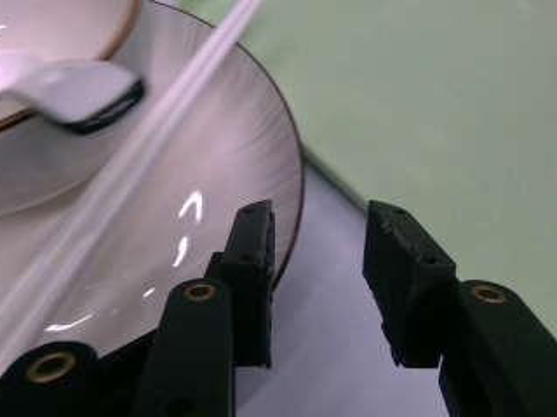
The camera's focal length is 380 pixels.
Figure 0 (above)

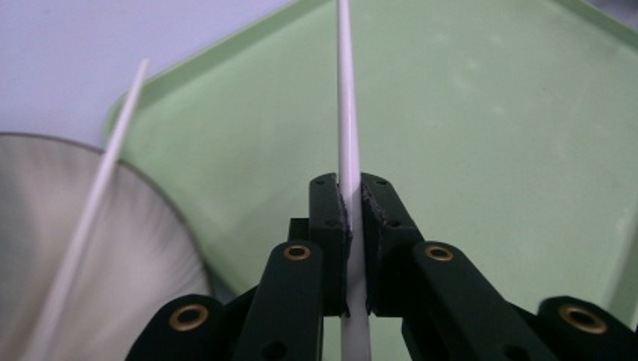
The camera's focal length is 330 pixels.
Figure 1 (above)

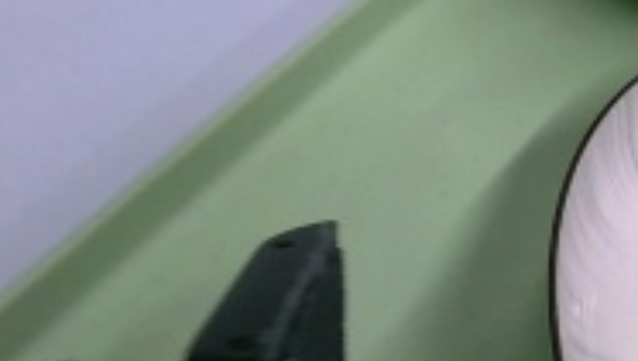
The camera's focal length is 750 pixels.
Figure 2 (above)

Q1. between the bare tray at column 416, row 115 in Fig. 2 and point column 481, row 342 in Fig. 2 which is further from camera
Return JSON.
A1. {"estimate": "bare tray at column 416, row 115 in Fig. 2"}

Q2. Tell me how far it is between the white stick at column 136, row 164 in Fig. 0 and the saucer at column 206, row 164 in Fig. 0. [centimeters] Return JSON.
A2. {"estimate_cm": 2.9}

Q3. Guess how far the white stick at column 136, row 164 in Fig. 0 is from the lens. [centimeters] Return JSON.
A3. {"estimate_cm": 16.0}

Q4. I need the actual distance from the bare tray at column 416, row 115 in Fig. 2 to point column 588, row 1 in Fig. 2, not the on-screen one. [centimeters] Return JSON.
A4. {"estimate_cm": 7.5}

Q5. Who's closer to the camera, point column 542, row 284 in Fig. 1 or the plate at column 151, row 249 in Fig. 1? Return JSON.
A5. {"estimate": "plate at column 151, row 249 in Fig. 1"}

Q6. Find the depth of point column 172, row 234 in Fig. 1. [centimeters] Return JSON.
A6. {"estimate_cm": 13.1}

